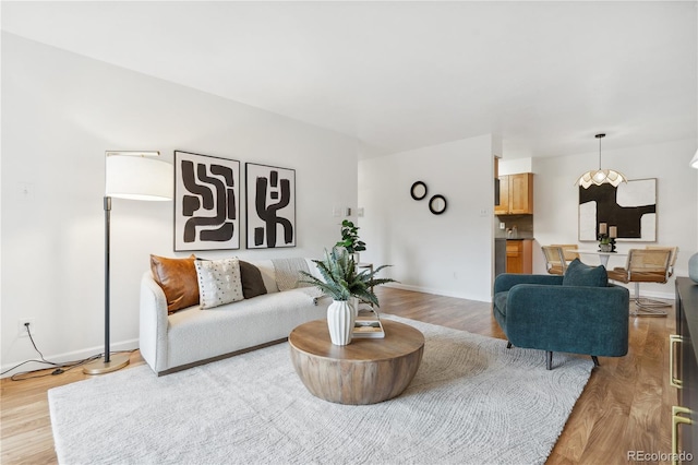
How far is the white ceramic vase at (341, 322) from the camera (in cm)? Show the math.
Opposite edges: (339, 300), (343, 346)
Actual size ≈ 29.0 cm
Size in the image = √((343 - 339)² + (346 - 300)²) = 46 px
Focal length ≈ 330 px
Depth = focal length · actual size / size in the image = 330 · 29.0 / 46 = 208.0 cm
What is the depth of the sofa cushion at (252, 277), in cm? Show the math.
Opposite edges: (241, 260), (249, 299)
Actual size ≈ 38.4 cm
Size in the image = √((249 - 241)² + (299 - 260)²) = 40 px
Depth = focal length · actual size / size in the image = 330 · 38.4 / 40 = 316.8 cm
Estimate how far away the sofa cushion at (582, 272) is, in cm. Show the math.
Opposite edges: (563, 276), (608, 278)
Actual size ≈ 35.2 cm
Size in the image = √((608 - 563)² + (278 - 276)²) = 45 px
Depth = focal length · actual size / size in the image = 330 · 35.2 / 45 = 258.1 cm
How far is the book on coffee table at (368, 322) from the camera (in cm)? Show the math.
Opposite edges: (352, 333), (385, 333)
Actual size ≈ 22.5 cm
Size in the image = 385 - 352 = 33 px
Depth = focal length · actual size / size in the image = 330 · 22.5 / 33 = 225.0 cm
